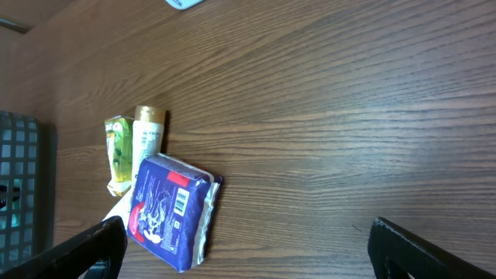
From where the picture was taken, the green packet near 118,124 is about 42.4 cm away.
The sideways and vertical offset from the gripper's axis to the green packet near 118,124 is 21.8 cm to the left and 8.3 cm down.
